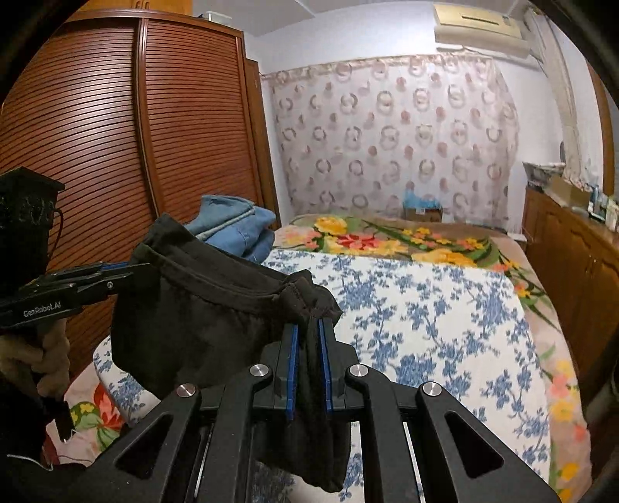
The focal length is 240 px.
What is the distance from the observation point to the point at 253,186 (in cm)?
137.3

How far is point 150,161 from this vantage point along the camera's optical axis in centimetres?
75.7

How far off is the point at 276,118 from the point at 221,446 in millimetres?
2544

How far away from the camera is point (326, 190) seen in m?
2.233

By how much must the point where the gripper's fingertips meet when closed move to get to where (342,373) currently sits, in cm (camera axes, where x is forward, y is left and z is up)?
(-5.4, -1.1, -0.1)

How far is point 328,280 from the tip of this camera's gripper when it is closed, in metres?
0.301

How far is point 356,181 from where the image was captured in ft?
6.753

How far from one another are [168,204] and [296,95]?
1759 millimetres

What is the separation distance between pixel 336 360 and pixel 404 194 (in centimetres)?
211.3

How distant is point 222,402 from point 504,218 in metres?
2.299

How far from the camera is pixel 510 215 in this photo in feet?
4.866

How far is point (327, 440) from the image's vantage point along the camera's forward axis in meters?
0.096

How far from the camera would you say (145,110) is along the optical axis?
66.3 cm

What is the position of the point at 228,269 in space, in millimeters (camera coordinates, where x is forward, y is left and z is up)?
(173, 59, -5)

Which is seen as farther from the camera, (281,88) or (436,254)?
(281,88)

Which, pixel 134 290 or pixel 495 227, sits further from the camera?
pixel 495 227

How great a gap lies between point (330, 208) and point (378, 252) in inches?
50.65

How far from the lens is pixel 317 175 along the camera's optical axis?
7.230ft

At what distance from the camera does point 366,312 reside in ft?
1.116

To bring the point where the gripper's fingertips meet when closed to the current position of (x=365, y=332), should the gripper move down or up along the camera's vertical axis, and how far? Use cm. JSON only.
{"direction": "down", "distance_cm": 5.4}

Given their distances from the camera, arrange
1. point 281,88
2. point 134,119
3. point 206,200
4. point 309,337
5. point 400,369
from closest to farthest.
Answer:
point 309,337 → point 400,369 → point 206,200 → point 134,119 → point 281,88

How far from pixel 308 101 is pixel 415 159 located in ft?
3.641

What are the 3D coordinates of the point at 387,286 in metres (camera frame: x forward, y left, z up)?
(0.385, -0.133, -0.038)

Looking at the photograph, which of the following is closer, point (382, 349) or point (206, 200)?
point (382, 349)

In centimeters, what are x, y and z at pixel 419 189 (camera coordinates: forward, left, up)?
(183.6, -95.9, 63.8)

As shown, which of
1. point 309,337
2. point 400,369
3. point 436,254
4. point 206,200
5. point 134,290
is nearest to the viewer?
point 309,337

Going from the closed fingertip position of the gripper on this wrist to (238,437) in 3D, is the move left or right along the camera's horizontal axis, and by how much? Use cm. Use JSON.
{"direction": "left", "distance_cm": 1.7}
